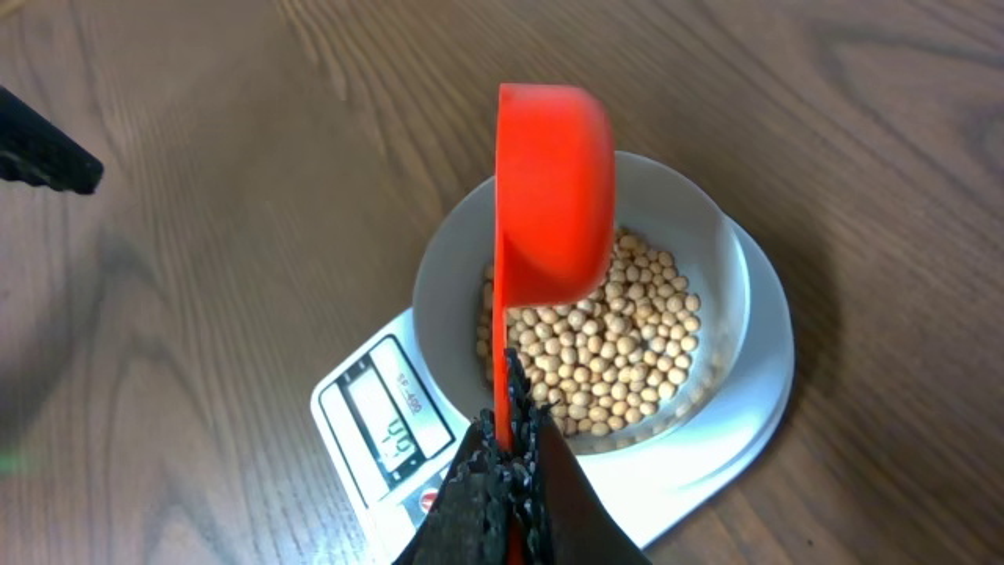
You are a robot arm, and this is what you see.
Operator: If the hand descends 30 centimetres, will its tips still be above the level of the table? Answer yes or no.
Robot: no
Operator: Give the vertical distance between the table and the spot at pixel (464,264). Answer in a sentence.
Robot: Its height is 6 centimetres.
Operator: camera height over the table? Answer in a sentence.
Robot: It's 25 centimetres up.
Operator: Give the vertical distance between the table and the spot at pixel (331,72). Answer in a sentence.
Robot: Its height is 0 centimetres.
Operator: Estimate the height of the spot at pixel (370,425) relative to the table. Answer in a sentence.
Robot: Its height is 2 centimetres.
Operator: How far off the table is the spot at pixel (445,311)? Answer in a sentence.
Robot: It's 7 centimetres up.
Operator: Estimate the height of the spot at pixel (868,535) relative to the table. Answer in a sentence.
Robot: Its height is 0 centimetres.
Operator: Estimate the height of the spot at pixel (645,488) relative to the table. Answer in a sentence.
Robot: Its height is 4 centimetres.
